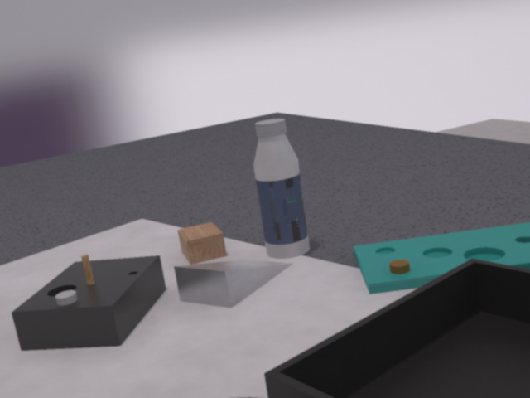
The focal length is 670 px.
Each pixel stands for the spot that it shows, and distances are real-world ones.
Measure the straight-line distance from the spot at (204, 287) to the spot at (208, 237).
~12.2 centimeters
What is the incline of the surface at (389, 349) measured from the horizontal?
~90°
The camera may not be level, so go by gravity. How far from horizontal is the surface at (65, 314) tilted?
~90°
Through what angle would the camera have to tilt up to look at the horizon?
~14°
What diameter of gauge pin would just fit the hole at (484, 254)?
~3.5 centimeters
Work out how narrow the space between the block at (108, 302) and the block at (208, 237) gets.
~6.4 centimeters
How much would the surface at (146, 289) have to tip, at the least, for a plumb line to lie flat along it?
~0°
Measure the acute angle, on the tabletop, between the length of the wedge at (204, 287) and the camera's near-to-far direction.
~35°
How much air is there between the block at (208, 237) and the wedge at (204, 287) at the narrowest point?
~2.8 centimeters
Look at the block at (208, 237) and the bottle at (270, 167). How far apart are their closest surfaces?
~4.3 centimeters
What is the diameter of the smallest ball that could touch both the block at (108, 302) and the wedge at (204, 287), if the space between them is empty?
~2.4 centimeters
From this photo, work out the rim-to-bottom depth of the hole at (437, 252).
~0.4 centimeters
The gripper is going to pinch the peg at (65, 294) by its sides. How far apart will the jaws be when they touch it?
~1.6 centimeters
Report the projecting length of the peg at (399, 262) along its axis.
~0.7 centimeters
